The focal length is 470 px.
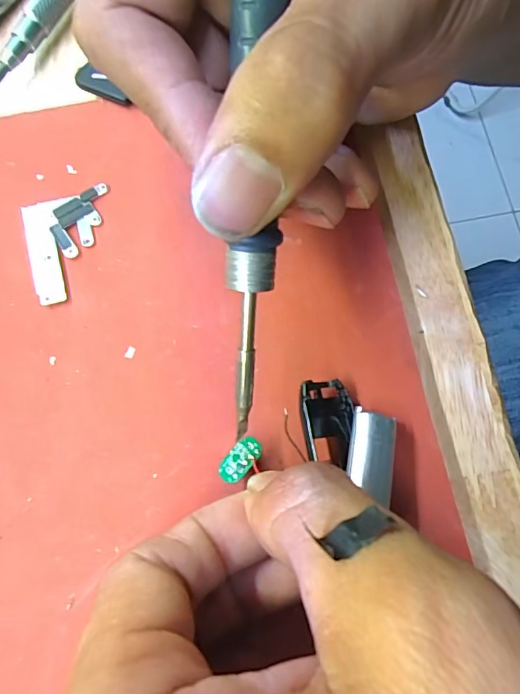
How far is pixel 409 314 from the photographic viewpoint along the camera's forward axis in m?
0.153

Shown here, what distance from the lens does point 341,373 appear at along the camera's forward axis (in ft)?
0.464

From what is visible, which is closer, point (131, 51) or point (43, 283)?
point (131, 51)

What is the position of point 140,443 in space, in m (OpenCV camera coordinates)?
(-0.035, 0.028, 0.138)

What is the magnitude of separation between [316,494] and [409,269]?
9.7 centimetres

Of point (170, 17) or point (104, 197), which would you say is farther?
point (104, 197)

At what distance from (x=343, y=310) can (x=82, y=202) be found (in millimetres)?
94

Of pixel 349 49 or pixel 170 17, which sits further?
pixel 170 17

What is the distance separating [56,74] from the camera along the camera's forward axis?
0.186 meters

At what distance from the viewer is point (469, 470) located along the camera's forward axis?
140 mm

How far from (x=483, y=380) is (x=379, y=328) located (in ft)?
0.120

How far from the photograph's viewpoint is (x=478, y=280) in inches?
11.69

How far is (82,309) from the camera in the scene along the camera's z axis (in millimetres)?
149

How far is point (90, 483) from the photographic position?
0.135 m

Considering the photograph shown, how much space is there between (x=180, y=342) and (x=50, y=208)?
0.210 ft

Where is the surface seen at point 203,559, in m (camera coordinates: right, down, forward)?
(-0.012, 0.047, 0.103)

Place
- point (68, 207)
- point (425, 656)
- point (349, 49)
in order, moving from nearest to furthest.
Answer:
point (425, 656)
point (349, 49)
point (68, 207)

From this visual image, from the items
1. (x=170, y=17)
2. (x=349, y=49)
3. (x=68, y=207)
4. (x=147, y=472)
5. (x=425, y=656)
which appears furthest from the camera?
(x=68, y=207)

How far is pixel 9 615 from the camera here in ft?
0.419

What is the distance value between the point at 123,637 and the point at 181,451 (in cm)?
6.5

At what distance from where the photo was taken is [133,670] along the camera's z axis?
6.7cm

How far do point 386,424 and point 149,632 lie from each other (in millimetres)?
77

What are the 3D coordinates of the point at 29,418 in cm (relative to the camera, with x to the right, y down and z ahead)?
(-6.9, 2.1, 14.1)
